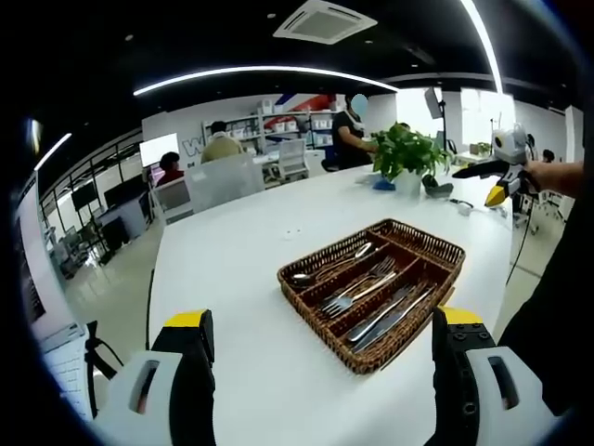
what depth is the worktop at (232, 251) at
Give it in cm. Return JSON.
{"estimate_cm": 55.3}
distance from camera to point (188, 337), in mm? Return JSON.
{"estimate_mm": 69}
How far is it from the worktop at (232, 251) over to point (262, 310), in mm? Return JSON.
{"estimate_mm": 268}
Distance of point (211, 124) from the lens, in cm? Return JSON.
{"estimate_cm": 387.3}
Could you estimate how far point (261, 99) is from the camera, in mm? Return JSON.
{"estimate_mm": 4303}
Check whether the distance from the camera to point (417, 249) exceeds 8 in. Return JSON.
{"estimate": true}
